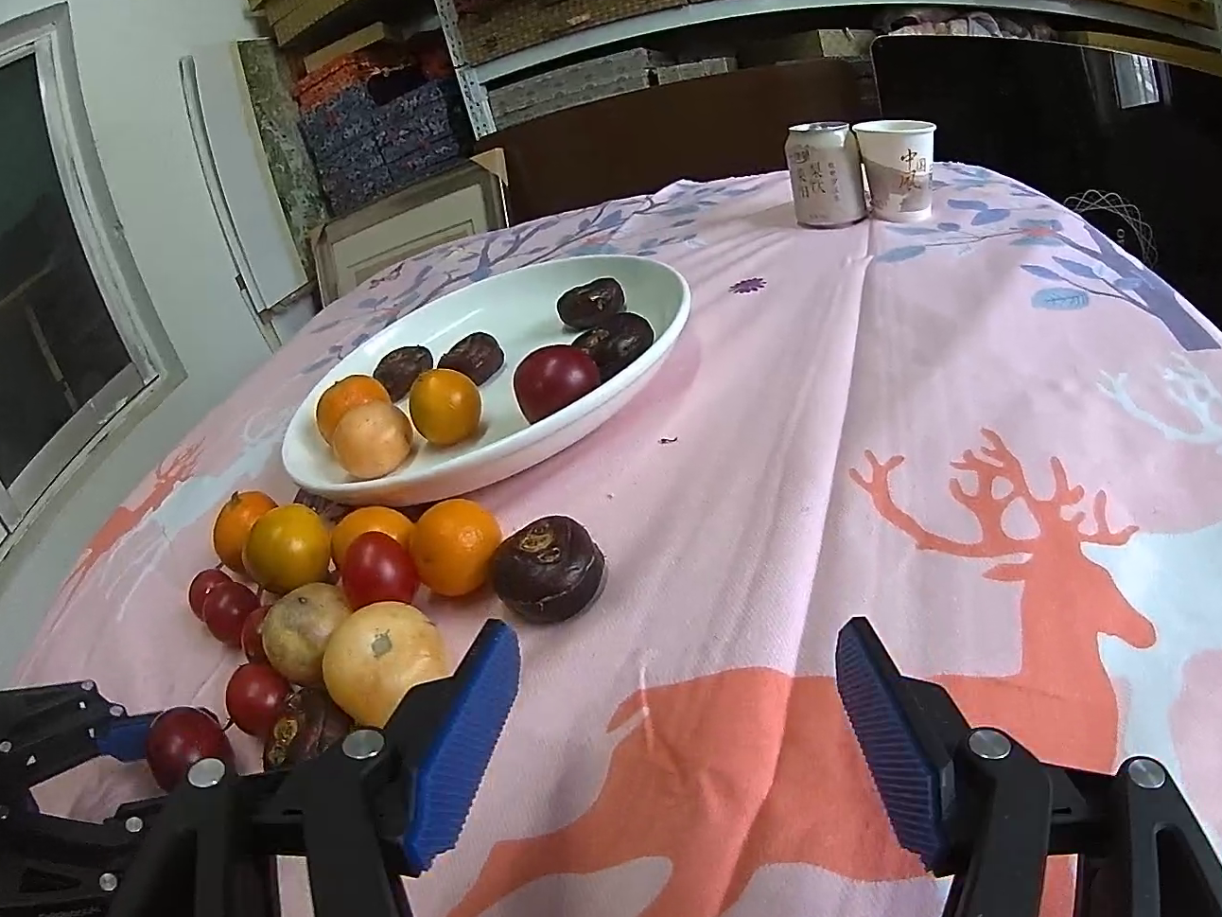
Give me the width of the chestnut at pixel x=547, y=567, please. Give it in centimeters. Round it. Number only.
4

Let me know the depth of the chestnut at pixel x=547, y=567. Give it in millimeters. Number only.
188

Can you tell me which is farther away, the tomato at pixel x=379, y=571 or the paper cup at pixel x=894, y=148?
paper cup

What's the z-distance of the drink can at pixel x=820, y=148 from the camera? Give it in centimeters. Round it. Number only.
42

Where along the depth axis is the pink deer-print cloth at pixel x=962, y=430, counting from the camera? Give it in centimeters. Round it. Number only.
22

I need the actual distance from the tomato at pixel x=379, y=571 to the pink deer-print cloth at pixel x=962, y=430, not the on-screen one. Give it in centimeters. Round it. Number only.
23

